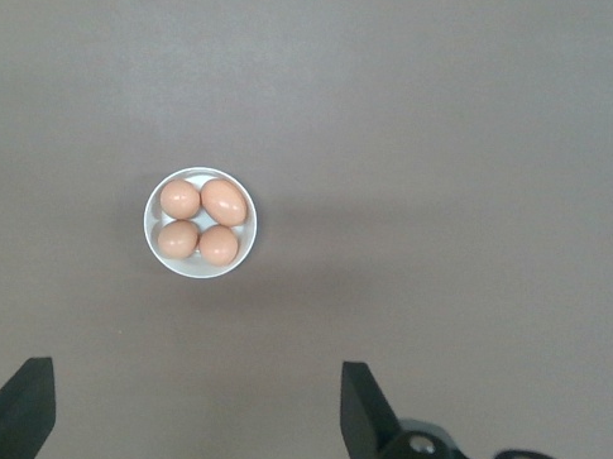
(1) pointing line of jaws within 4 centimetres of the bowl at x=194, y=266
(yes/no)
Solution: No.
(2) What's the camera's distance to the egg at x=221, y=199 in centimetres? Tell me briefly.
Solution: Roughly 51.4 centimetres from the viewpoint.
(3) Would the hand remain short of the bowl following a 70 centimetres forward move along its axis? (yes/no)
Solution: No.
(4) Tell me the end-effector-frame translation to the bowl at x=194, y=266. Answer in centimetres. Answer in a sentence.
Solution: You'd move 2.9 centimetres to the left, 5.9 centimetres down and 36.2 centimetres forward.
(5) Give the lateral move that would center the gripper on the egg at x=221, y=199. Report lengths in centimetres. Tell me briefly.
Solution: It comes to 0.1 centimetres to the right.
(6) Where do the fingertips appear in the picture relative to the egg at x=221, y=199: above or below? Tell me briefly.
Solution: In the picture, the fingertips are below the egg at x=221, y=199.
